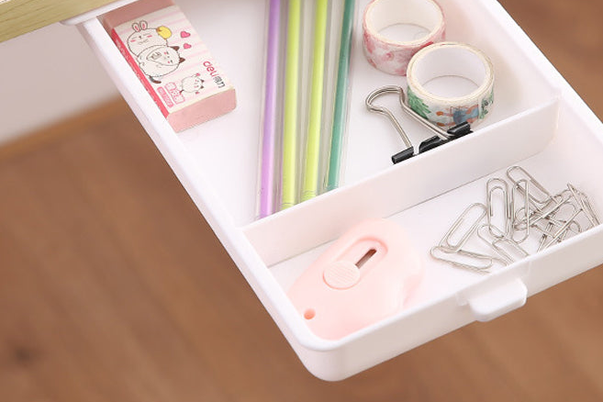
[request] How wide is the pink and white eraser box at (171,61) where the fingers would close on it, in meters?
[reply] It measures about 0.032 m.
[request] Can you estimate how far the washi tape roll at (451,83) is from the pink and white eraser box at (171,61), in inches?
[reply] Looks like 5.0 in.
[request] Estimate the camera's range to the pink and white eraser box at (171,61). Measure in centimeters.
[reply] Estimated at 85.6 cm.
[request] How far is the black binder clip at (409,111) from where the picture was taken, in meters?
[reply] I'd say 0.866 m.
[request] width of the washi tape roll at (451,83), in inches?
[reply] Looks like 1.6 in.
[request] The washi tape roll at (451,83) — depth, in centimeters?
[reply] Roughly 87.3 cm from the viewpoint.
